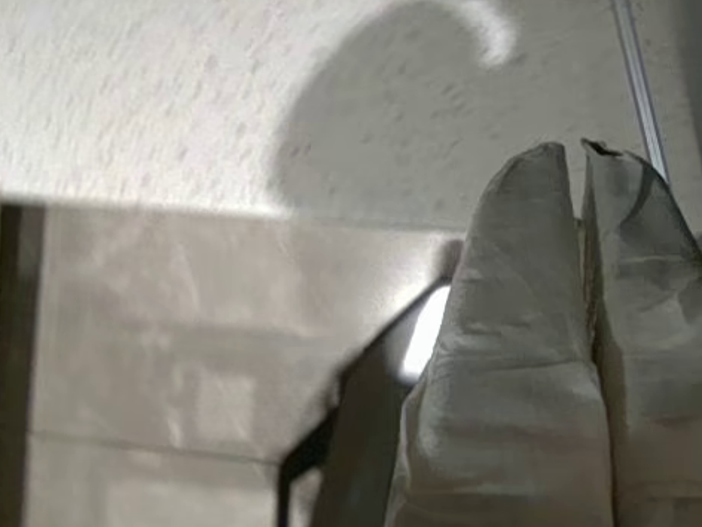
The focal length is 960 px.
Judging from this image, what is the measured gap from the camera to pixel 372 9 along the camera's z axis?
381 mm

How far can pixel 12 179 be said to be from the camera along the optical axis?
0.437 meters

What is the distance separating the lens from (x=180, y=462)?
1.331 meters

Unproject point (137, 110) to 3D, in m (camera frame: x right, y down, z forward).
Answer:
(-0.089, -0.065, 0.417)

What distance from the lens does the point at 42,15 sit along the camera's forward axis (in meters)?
0.430

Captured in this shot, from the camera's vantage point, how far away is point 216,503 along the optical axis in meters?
1.322

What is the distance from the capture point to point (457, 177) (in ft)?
1.218

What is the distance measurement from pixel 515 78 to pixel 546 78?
0.48 inches

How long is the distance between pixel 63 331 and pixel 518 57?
3.637 feet

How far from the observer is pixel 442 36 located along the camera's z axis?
0.371m

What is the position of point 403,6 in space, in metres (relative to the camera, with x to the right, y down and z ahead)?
(0.021, -0.102, 0.376)

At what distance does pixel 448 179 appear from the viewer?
373mm

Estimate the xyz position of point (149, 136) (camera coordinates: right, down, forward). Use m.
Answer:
(-0.083, -0.054, 0.415)

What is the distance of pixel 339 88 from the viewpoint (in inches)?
15.22

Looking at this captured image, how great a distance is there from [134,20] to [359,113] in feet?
0.355
